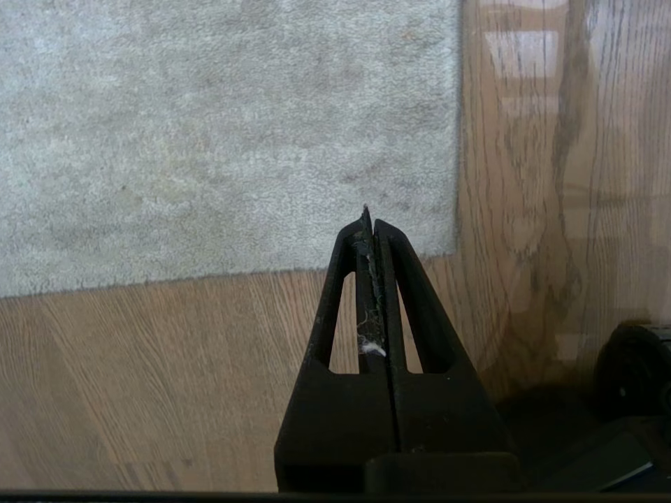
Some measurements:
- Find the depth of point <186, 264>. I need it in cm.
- Somewhere near 49.0 cm.
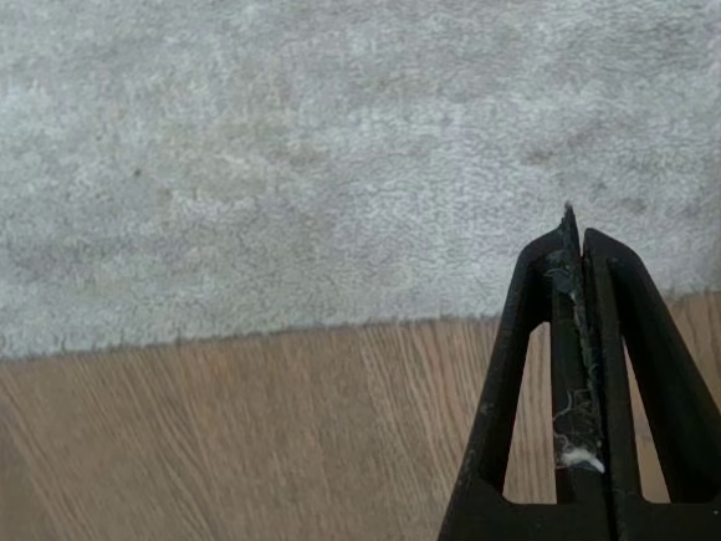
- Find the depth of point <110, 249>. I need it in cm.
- Somewhere near 51.8 cm.
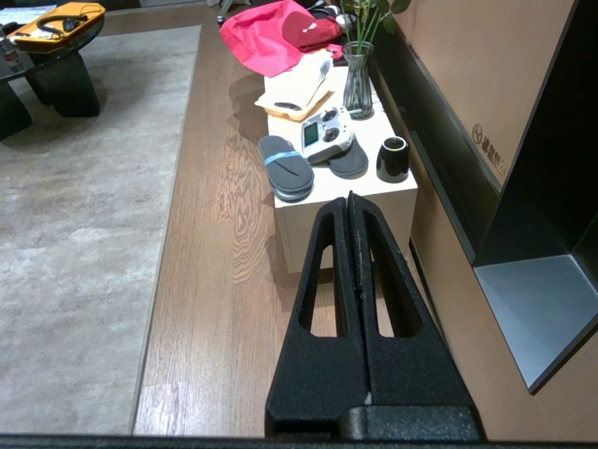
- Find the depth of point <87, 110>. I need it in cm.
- Somewhere near 214.6 cm.
